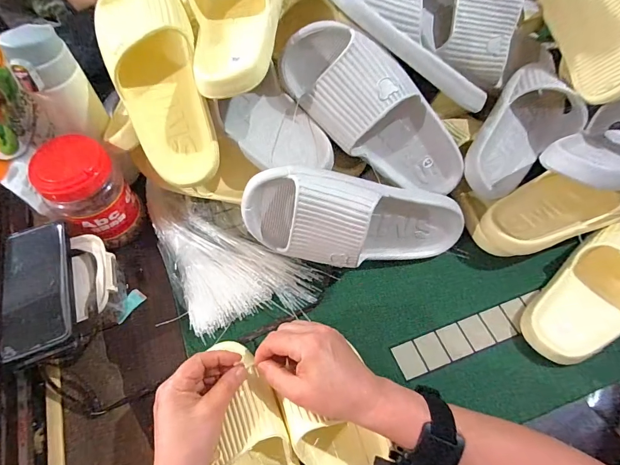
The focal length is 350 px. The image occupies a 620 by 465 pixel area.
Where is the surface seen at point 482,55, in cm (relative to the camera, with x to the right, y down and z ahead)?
(22.8, -23.6, 50.5)

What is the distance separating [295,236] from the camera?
39.9 cm

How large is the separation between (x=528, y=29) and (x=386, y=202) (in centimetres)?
43.7

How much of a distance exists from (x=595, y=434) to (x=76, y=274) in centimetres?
60.8

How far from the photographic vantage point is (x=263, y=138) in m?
0.435

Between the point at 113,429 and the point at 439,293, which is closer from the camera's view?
the point at 113,429

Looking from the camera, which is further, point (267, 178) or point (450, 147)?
point (450, 147)

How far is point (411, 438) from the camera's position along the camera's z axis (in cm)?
30.7

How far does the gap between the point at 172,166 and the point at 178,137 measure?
0.113 feet

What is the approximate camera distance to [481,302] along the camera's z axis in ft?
1.519

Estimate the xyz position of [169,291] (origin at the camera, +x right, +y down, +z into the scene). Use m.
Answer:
(-0.190, 0.080, 0.461)

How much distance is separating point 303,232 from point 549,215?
335 millimetres

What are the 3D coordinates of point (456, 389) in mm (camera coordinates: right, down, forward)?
(168, 181, 414)

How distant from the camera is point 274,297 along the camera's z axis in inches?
17.49

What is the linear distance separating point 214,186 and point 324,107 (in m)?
0.177

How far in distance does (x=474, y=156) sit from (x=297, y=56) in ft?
0.841

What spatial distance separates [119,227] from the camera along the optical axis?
47.6cm

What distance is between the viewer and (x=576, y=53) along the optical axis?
0.504 m

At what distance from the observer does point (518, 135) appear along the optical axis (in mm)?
520

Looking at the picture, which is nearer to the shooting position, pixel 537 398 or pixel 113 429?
pixel 113 429

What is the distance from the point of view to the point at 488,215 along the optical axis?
48.4 cm
